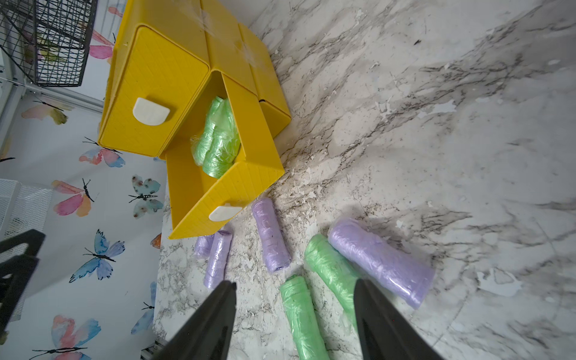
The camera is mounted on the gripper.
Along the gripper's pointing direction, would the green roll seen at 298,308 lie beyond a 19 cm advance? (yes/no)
no
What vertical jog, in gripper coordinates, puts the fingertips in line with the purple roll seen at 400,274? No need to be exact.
down 7 cm
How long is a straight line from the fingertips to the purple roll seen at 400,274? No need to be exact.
approx. 14 cm
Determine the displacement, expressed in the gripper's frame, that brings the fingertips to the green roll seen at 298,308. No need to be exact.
right 1 cm, down 16 cm, forward 10 cm
